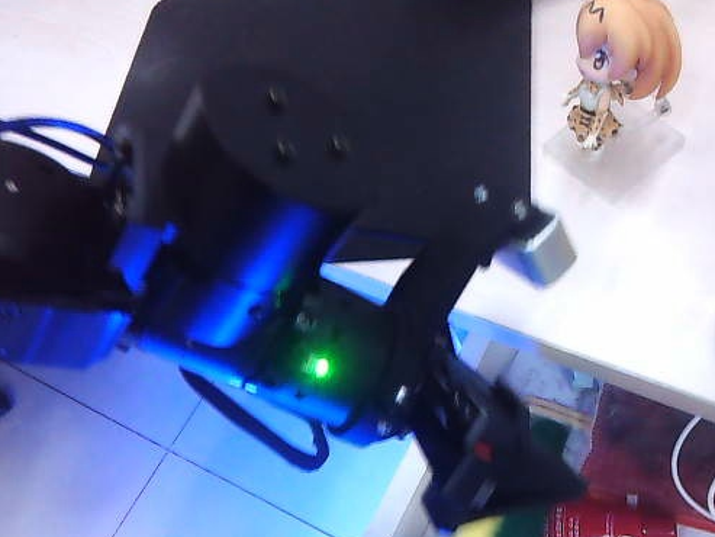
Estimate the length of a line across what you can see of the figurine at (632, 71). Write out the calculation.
True size ≈ 5.2 cm
Edge pixels: (576, 63), (676, 78)
Size in pixels = √((676 - 576)² + (78 - 63)²) = 101 px
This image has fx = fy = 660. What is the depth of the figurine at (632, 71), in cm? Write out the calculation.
Distance = focal length × true size / size in pixels = 660 × 5.2 / 101 = 34.0 cm
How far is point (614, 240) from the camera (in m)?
0.378
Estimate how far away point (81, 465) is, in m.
1.246
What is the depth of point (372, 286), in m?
0.407
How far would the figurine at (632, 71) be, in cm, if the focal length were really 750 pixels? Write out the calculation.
Distance = focal length × true size / size in pixels = 750 × 5.2 / 101 = 38.6 cm
